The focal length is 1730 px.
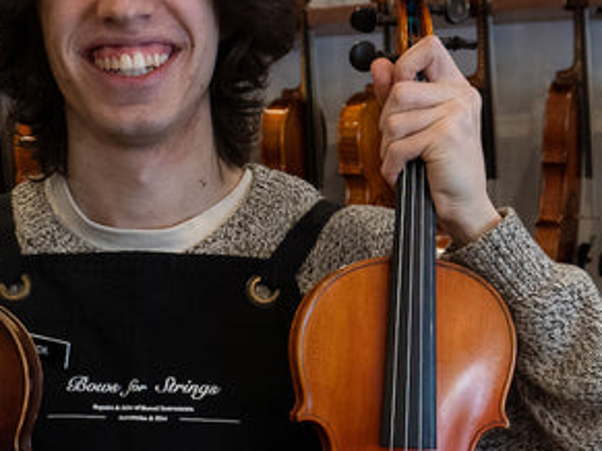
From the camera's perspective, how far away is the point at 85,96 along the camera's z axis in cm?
169

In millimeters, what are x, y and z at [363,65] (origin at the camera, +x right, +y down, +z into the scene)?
(58, -154, 1709)

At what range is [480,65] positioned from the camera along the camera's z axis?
3284 mm

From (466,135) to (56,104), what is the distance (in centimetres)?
51

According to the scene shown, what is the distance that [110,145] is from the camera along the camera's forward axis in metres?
1.74

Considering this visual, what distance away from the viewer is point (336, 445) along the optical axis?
5.35ft

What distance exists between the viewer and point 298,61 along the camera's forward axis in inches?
142

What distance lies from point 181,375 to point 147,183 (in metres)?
0.20

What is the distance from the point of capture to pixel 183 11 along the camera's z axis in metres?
1.72

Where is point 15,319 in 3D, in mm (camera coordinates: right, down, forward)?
(-278, 91, 1671)

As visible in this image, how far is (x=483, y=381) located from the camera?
1.62 meters

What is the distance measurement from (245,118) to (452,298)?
42 cm

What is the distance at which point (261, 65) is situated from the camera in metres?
1.94

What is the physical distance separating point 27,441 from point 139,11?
430mm

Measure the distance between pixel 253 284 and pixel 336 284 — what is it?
0.14m

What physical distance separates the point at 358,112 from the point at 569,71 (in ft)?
1.27

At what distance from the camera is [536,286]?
1.62 meters

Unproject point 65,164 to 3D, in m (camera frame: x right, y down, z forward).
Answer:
(-0.26, -0.07, 1.91)
